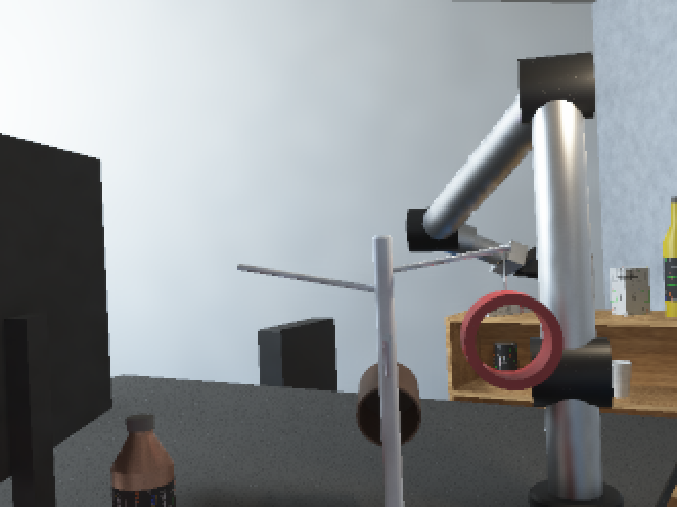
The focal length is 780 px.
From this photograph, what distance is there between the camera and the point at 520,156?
112.0cm

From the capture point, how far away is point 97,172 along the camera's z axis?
3.815ft

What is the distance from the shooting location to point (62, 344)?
1010 mm

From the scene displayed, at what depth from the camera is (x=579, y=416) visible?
928 millimetres

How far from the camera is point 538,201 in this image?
3.220 ft

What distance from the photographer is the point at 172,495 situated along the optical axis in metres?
0.84
